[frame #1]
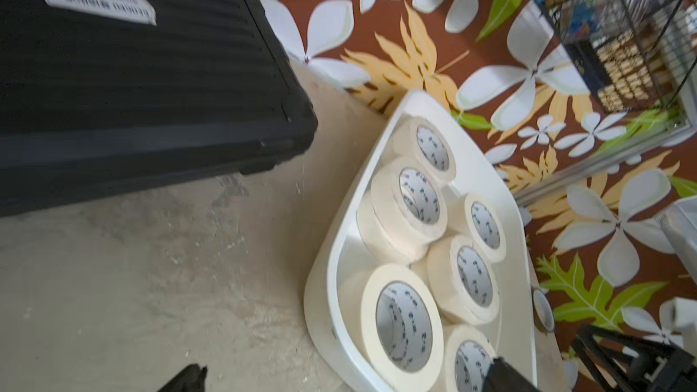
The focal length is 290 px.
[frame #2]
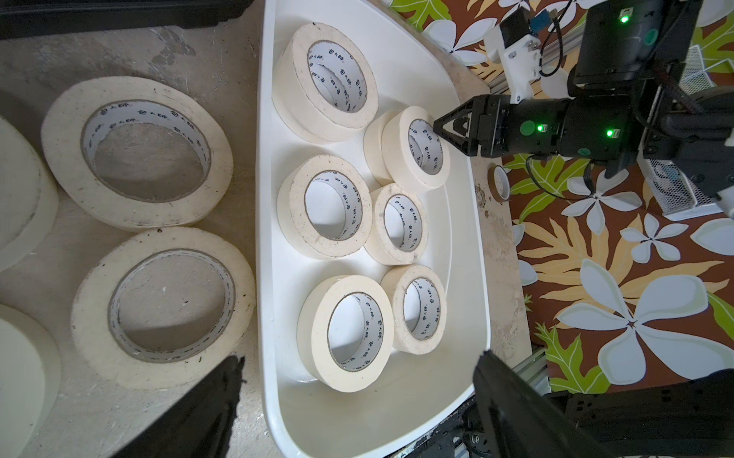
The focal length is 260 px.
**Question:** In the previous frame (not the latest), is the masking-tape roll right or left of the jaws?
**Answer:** Right

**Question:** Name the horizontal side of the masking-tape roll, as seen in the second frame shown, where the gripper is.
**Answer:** Right

